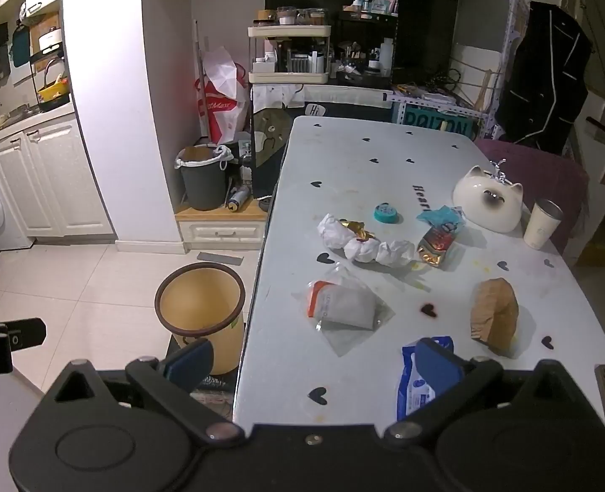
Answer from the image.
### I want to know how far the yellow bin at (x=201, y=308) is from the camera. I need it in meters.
0.941 m

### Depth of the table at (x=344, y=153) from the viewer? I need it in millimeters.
879 mm

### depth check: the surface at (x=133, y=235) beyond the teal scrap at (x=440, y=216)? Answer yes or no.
Yes

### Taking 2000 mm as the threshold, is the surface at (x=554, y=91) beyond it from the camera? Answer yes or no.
No

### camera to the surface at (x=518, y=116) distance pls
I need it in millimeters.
1023 mm

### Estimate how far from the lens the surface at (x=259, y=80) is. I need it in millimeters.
1158 mm

